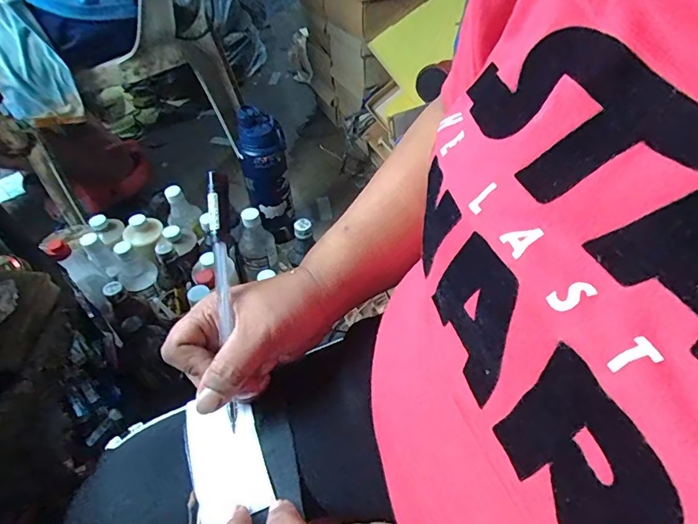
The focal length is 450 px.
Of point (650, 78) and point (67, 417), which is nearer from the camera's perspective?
point (650, 78)

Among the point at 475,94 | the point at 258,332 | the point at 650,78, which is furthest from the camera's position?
the point at 258,332

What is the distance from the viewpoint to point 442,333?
199 millimetres

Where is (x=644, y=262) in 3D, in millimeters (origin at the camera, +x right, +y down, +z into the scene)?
(82, 0, 126)

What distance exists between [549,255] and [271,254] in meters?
0.754

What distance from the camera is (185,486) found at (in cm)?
27.5

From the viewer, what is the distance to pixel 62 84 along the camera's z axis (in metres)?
0.739

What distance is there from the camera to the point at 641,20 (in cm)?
14.8

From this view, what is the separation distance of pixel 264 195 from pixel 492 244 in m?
0.781

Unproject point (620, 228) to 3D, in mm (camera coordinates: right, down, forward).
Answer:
(80, -10, 133)

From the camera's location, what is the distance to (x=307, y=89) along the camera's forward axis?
1.513 metres

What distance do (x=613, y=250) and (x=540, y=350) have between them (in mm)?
37

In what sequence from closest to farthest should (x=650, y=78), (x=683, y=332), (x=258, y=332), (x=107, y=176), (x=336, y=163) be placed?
(x=683, y=332), (x=650, y=78), (x=258, y=332), (x=107, y=176), (x=336, y=163)

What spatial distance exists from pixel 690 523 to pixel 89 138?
1096 millimetres

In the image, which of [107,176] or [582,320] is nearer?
[582,320]

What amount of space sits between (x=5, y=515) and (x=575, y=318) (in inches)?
29.66

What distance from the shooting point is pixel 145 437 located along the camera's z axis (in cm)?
32.4

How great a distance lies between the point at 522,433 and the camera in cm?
15.1

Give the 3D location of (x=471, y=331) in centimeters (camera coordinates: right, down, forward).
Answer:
(4.7, 2.7, 17.5)

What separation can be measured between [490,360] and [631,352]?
0.182ft

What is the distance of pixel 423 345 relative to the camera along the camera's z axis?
0.223 meters

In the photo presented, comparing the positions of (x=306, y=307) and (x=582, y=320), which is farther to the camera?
(x=306, y=307)

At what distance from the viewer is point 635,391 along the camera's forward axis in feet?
0.370
